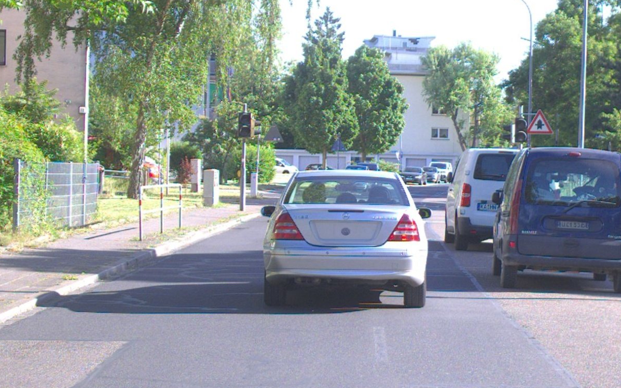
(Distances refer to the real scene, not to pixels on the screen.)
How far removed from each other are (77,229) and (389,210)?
50.6 feet

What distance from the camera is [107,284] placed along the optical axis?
21740 millimetres

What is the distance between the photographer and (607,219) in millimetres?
21426

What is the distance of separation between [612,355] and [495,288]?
7.47 meters

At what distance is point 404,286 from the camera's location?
17.9 m

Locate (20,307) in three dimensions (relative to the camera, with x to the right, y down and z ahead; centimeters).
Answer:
(-285, 111, 1757)

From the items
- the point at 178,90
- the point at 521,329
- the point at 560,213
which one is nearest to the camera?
the point at 521,329

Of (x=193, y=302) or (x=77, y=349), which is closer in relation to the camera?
(x=77, y=349)

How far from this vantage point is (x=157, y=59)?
5025 centimetres

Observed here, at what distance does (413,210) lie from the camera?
1723 cm

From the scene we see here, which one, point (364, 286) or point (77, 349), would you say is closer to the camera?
point (77, 349)

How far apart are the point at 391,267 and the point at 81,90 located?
1940 inches

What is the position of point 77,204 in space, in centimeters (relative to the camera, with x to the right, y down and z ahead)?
(-425, 20, 3255)

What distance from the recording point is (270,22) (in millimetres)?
53788

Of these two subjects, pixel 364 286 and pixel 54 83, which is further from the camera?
pixel 54 83

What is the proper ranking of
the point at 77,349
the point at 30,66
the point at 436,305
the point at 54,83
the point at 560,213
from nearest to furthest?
the point at 77,349 < the point at 436,305 < the point at 560,213 < the point at 54,83 < the point at 30,66

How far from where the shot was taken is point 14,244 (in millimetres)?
27469

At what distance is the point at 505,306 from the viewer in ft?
62.6

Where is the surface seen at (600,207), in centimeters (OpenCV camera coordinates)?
(354, 16, 2159)

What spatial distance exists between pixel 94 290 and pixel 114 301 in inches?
81.6

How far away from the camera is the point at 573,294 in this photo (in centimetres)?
2090

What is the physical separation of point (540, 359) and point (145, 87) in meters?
37.5

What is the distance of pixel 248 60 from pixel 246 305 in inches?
1271
